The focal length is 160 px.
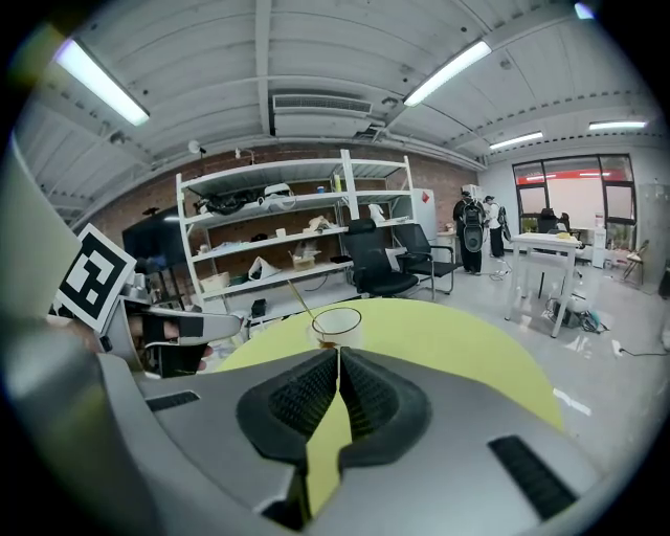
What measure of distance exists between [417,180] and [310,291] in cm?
369.9

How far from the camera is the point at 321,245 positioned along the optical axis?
289.8cm

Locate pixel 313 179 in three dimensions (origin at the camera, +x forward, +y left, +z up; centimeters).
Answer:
(260.0, 43.4, 161.9)

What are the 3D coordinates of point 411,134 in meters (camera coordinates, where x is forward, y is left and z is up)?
(2.826, -1.726, 3.154)

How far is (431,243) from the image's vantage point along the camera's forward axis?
2845 mm

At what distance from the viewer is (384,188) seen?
3.110 metres

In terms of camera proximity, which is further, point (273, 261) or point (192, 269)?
point (273, 261)

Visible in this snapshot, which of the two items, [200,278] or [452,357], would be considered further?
[200,278]

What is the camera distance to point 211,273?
2.292m

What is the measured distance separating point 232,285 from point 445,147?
6101 mm

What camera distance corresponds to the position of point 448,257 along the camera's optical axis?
3119 millimetres

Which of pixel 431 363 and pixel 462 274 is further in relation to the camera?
pixel 462 274

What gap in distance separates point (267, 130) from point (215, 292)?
2761 mm

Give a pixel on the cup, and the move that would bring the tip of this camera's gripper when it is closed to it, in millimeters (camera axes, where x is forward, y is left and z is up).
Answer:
(337, 326), offset (214, -7, -65)

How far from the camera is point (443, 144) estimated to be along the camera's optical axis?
133.94 inches

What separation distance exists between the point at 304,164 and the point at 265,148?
116.6 cm

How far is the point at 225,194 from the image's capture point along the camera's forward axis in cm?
215.1

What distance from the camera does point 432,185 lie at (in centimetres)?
365.6
